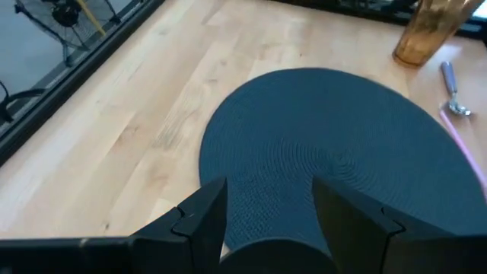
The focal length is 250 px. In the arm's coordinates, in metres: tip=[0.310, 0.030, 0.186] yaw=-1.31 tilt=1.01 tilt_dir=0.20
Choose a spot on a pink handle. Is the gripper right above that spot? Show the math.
Pink handle: at (453, 132)
Where the gripper would land: (244, 253)
Error right in the image ≈ 0.338 m
Error up in the image ≈ 0.192 m
Image right, in the arm's axes = (cos(yaw), sin(yaw)) = (cos(-1.31), sin(-1.31)) = (0.258, -0.966)
Image up, in the arm's axes = (-sin(yaw), cos(yaw)) = (0.966, 0.258)
Move = error right * image right + error up * image up = 0.338 * (0.258, -0.966) + 0.192 * (0.966, 0.258) = (0.273, -0.277) m
Goal = tip + move = (0.310, 0.030) + (0.273, -0.277) = (0.583, -0.247) m
Length of the move = sqrt(0.273^2 + (-0.277)^2) = 0.389 m
Lined up (within 0.02 m)? 0.389 >= 0.02, so no
